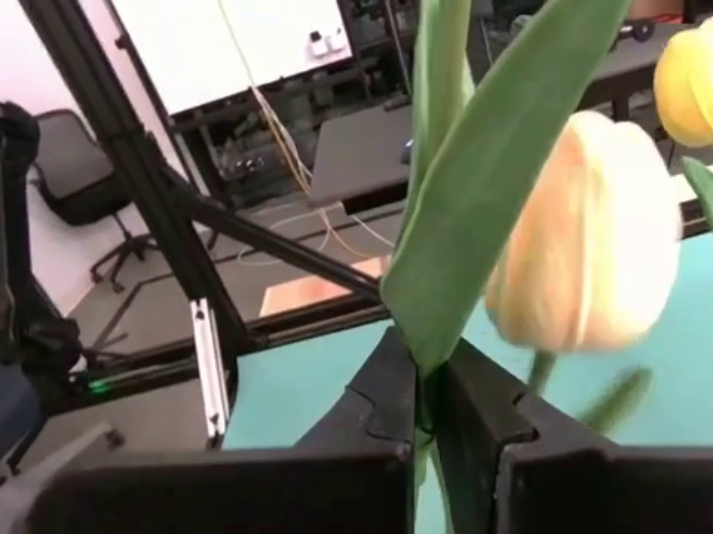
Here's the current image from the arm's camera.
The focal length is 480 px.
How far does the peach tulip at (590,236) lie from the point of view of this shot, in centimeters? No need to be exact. Its depth is about 10 centimeters.
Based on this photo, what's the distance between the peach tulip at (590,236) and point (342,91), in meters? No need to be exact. Around 3.27 meters, point to point.
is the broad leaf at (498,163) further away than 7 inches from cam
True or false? false
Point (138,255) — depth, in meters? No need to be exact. The camera is 3.47 meters from point (138,255).
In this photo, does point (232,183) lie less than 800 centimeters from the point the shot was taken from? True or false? true
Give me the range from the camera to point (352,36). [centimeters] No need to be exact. Depth: 285 centimeters.
